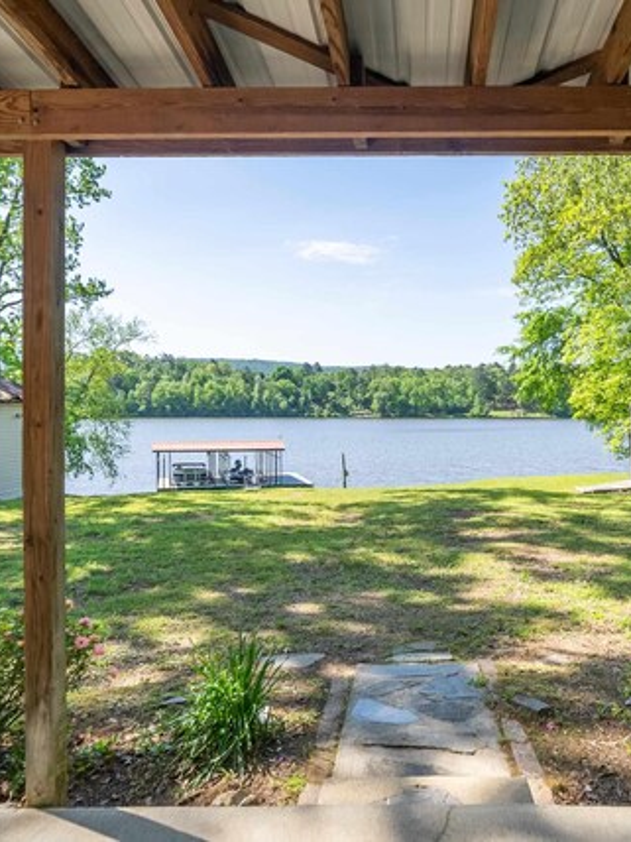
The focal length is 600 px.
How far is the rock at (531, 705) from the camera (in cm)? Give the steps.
Edges: (510, 698), (551, 710)
Real span ≈ 23.6 cm
Apparent span = sqrt((551 - 510)^2 + (710 - 698)^2) = 43 px
Depth = focal length * real span / apparent span = 600 * 23.6 / 43 = 329.3 cm
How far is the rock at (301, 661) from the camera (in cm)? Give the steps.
Edges: (270, 660), (325, 657)
Real span ≈ 36.6 cm
Apparent span = sqrt((325 - 270)^2 + (660 - 657)^2) = 55 px
Depth = focal length * real span / apparent span = 600 * 36.6 / 55 = 399.3 cm
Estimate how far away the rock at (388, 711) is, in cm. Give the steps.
Edges: (354, 704), (416, 721)
Real span ≈ 34.1 cm
Apparent span = sqrt((416 - 354)^2 + (721 - 704)^2) = 64 px
Depth = focal length * real span / apparent span = 600 * 34.1 / 64 = 319.7 cm
